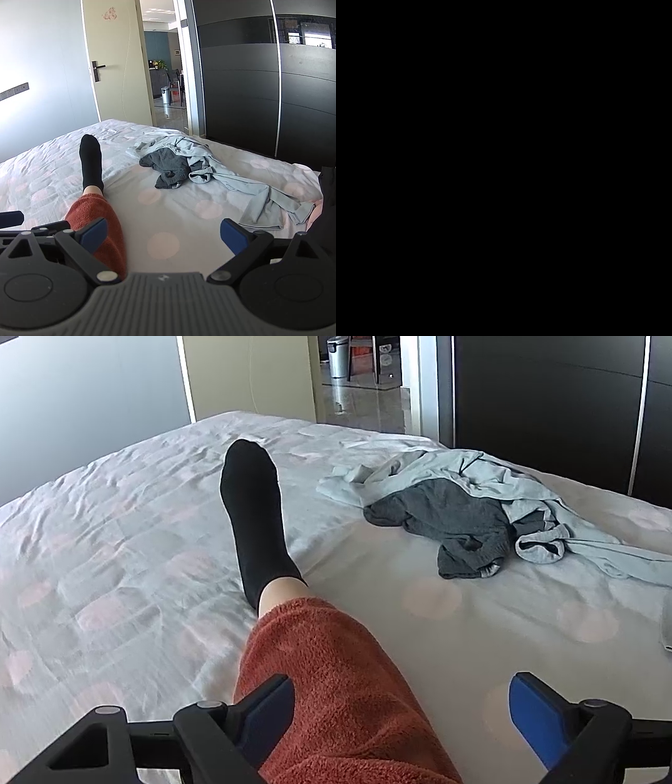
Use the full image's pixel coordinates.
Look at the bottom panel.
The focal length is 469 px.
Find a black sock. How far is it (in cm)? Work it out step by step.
Pixel: (252, 509)
Edge pixels: (232, 530), (281, 517)
Size in the image = sqrt((281 - 232)^2 + (530 - 517)^2) = 51 px
Real size: about 5.7 cm
Depth = focal length * real size / size in the image = 469 * 5.7 / 51 = 52.4 cm
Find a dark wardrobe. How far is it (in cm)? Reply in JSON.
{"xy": [653, 340], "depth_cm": 127.7}
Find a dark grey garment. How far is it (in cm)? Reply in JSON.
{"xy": [453, 521], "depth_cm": 60.4}
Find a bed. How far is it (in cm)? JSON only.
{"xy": [90, 553], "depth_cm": 66.1}
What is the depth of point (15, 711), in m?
0.374
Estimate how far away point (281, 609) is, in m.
0.385
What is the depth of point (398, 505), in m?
0.672
